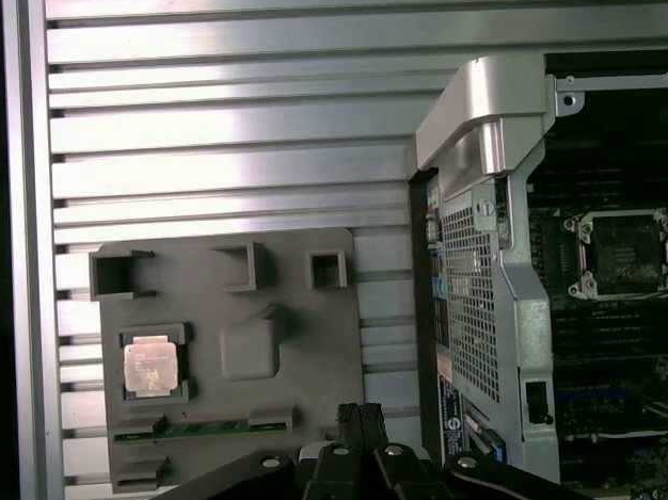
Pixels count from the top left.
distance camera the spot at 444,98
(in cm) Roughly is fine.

approximately 24 cm

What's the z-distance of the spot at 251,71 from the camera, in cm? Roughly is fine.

approximately 37 cm

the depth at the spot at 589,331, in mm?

approximately 349 mm

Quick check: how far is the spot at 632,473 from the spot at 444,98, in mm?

approximately 348 mm

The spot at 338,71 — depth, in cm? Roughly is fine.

approximately 38 cm

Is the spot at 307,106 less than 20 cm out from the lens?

no

